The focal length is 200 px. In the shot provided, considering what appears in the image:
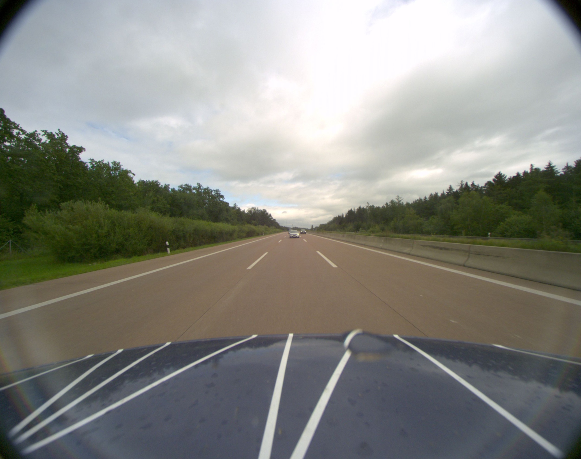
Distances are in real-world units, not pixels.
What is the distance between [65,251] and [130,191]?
111 feet

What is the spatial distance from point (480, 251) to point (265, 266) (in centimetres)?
812

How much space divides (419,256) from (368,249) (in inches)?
190

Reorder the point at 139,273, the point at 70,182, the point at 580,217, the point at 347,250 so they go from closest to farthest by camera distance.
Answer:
the point at 139,273
the point at 347,250
the point at 580,217
the point at 70,182

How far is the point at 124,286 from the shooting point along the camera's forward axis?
6645 mm

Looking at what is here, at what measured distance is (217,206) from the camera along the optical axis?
254ft

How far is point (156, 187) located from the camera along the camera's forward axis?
168ft

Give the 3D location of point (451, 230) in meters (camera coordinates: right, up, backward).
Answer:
(39.94, 0.38, -51.11)

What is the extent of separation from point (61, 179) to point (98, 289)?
128 feet

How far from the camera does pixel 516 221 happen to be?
122ft

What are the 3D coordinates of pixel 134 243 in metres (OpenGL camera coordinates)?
(-12.48, -0.90, -16.16)

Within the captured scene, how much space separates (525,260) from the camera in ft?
18.6

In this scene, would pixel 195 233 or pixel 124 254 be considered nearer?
pixel 124 254

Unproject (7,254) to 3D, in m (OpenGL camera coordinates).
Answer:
(-24.90, -2.01, -17.85)

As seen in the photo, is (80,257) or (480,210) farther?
(480,210)

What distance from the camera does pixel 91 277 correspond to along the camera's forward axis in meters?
8.14

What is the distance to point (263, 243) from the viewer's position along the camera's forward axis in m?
26.0

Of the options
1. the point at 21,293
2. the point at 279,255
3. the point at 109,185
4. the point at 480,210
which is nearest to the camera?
the point at 21,293

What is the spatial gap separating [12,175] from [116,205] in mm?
19934

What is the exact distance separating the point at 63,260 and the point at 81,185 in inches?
1440

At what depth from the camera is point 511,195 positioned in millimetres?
77244

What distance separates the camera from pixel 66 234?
13.2 meters

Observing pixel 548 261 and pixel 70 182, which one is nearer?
pixel 548 261
